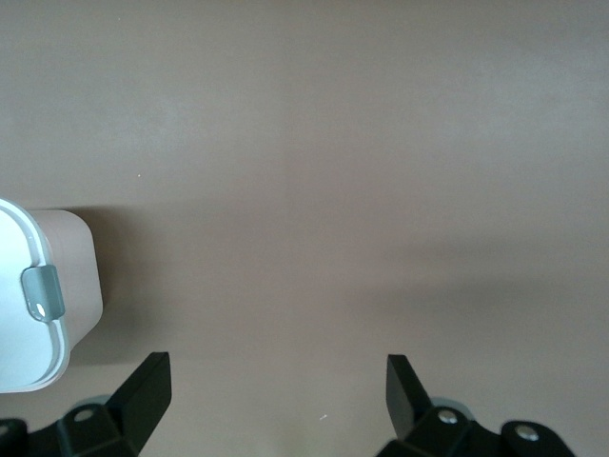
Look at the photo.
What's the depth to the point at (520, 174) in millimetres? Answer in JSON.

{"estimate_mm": 549}

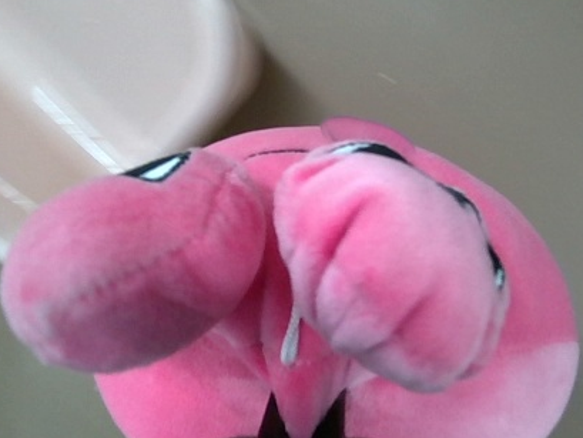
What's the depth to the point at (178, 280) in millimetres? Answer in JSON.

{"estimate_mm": 127}

